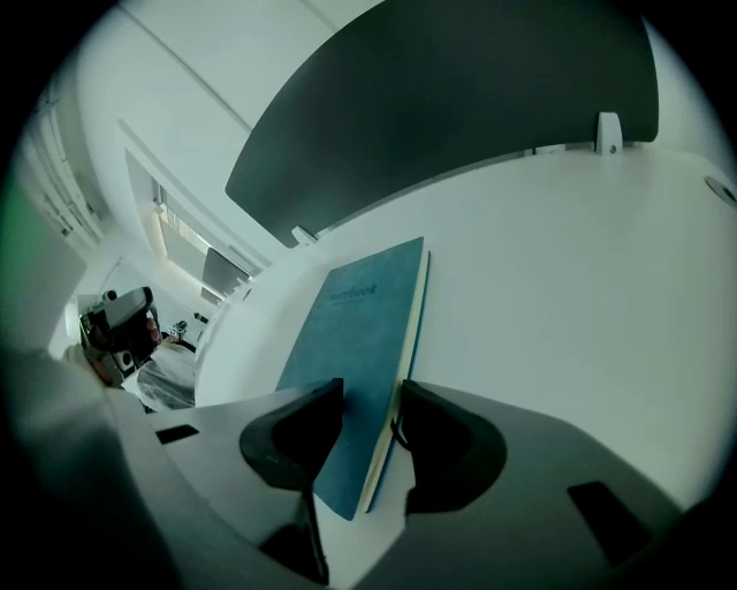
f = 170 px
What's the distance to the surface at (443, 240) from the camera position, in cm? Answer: 17.0 centimetres.
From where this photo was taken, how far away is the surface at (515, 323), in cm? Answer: 9.3 centimetres.
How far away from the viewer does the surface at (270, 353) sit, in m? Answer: 0.259 metres.
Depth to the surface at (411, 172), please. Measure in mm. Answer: 234 millimetres.
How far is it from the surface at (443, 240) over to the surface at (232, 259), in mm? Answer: 897 millimetres.
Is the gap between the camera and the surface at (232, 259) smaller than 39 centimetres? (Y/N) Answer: N.
